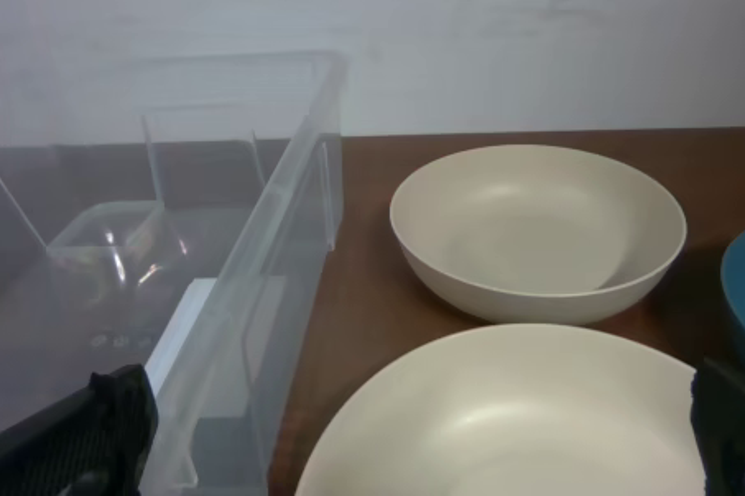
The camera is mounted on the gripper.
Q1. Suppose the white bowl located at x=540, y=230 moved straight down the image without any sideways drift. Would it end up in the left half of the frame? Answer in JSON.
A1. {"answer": "no"}

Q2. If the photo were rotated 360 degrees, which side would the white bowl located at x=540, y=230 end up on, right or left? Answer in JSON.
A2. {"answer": "right"}

